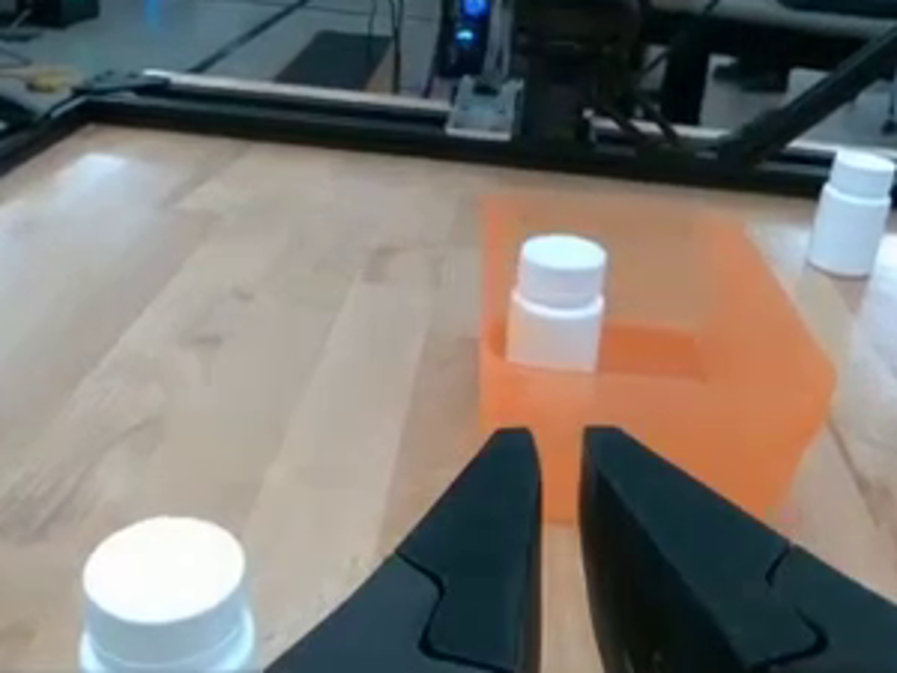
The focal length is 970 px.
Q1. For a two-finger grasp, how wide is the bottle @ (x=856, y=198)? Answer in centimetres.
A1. The bottle @ (x=856, y=198): about 4.2 cm.

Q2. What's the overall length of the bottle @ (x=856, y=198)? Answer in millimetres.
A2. I'd guess 76 mm.

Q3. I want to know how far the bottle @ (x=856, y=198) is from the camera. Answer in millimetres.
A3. Estimated at 584 mm.

